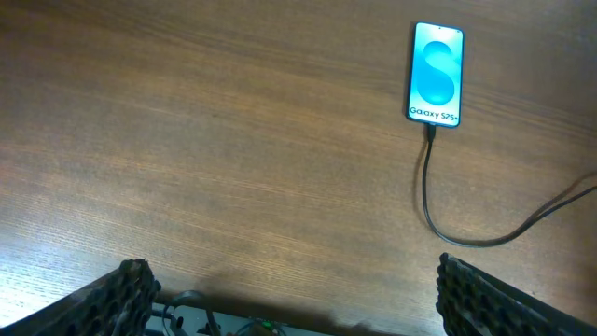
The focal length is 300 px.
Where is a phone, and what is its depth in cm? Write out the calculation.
Location: (438, 43)
Edges: (411, 72), (461, 77)
Apparent size = √((461 − 411)² + (77 − 72)²) = 50 px
Real size ≈ 7.4 cm
Depth = focal length × real size / apparent size = 300 × 7.4 / 50 = 44.4 cm
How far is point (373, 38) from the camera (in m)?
0.441
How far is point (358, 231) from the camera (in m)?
0.381
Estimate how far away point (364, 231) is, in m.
0.382
